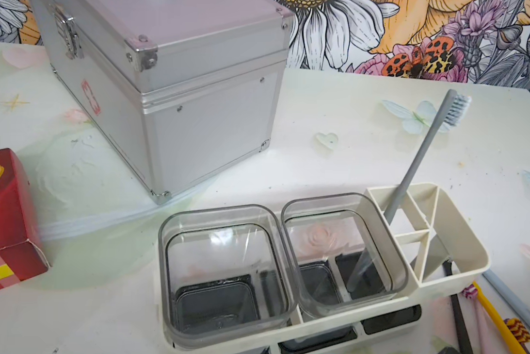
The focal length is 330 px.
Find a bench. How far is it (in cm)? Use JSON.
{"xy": [88, 311], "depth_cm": 26.8}
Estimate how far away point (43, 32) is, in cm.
37.4
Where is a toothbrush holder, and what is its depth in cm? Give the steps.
Position in the image: (340, 336)
Edge pixels: (298, 199), (340, 350)
Size in pixels = sqrt((340 - 298)^2 + (350 - 199)^2) = 157 px
Real size: about 12.8 cm
Depth = focal length * real size / size in pixels = 330 * 12.8 / 157 = 26.9 cm
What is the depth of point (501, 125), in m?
0.596
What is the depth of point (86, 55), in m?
0.296
